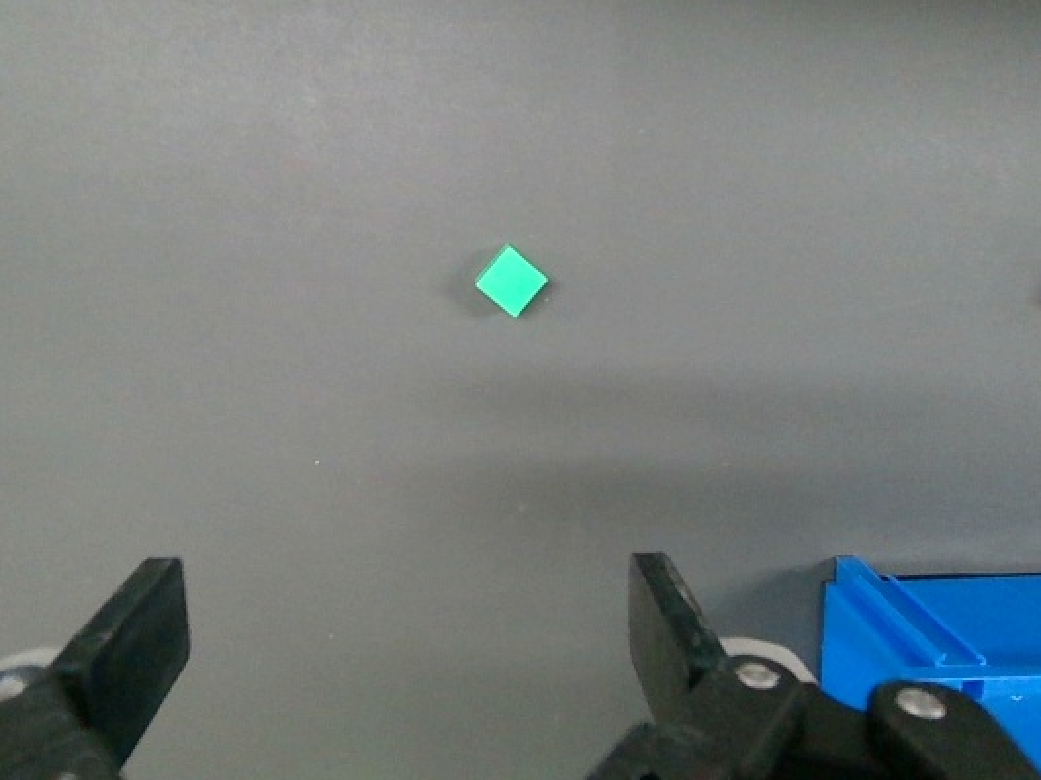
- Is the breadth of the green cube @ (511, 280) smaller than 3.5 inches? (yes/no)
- yes
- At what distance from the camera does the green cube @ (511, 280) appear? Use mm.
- Close to 532 millimeters.
